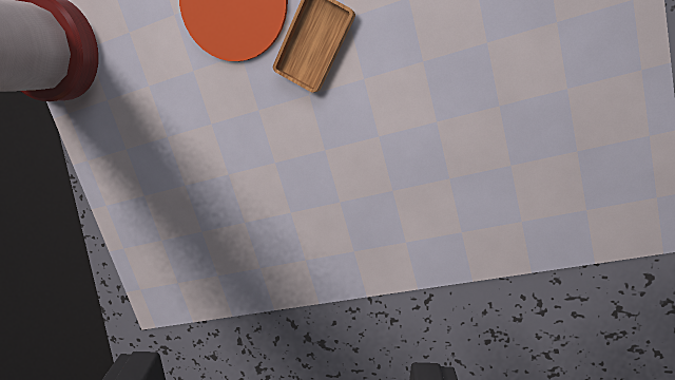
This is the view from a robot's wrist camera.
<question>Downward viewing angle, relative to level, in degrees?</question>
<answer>roughly 70°</answer>
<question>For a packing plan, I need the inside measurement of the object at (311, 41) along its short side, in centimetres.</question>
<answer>roughly 3cm</answer>
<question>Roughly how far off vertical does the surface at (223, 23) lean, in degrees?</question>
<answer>roughly 90°</answer>
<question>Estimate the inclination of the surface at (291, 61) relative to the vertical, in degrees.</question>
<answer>roughly 90°</answer>
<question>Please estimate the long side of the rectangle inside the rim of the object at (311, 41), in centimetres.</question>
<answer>roughly 6cm</answer>
